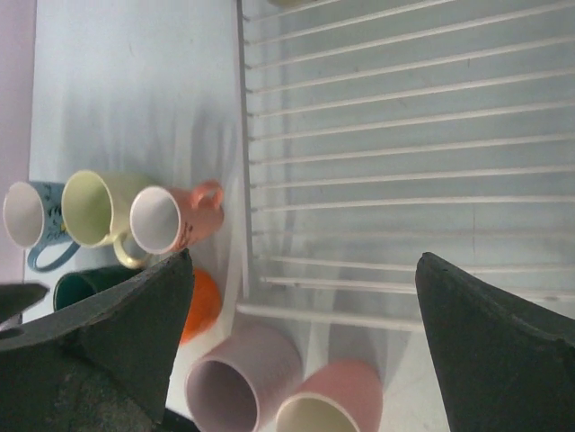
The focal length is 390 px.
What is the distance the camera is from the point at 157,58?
50.2cm

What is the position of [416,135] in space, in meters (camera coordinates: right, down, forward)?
(0.123, -0.077, 0.363)

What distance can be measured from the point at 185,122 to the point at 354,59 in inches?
8.78

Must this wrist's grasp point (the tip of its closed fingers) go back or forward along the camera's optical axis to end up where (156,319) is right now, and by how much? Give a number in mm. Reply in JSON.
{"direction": "back", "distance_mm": 35}

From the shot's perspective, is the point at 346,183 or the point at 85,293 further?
the point at 85,293

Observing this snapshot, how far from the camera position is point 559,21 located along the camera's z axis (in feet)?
0.999

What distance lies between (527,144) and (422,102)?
0.099m

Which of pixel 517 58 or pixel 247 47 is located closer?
pixel 517 58

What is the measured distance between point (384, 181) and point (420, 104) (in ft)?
0.259

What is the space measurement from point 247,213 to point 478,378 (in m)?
0.303

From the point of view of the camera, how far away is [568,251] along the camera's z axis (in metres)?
0.312

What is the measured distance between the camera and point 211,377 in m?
0.429

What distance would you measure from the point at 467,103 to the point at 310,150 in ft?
0.524

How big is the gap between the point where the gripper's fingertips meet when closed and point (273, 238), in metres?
0.293

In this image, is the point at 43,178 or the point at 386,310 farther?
the point at 43,178

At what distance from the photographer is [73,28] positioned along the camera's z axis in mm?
571

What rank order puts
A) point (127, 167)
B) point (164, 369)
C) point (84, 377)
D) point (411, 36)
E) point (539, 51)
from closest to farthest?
1. point (84, 377)
2. point (164, 369)
3. point (539, 51)
4. point (411, 36)
5. point (127, 167)

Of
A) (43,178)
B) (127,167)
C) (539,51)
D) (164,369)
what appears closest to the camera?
(164,369)

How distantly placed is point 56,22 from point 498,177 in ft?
2.096

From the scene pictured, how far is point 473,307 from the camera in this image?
96 millimetres

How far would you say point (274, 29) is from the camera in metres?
0.424

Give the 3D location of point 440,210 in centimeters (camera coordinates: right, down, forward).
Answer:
(14.4, -0.6, 35.7)

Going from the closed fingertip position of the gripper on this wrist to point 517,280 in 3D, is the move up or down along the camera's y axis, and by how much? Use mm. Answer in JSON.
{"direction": "down", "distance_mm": 40}

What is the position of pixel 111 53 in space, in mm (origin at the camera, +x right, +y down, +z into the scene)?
(-239, -222, 538)

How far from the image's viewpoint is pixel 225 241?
0.472 metres

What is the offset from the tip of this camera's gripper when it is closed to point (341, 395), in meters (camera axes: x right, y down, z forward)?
(0.040, 0.134, 0.173)

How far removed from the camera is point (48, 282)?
632mm
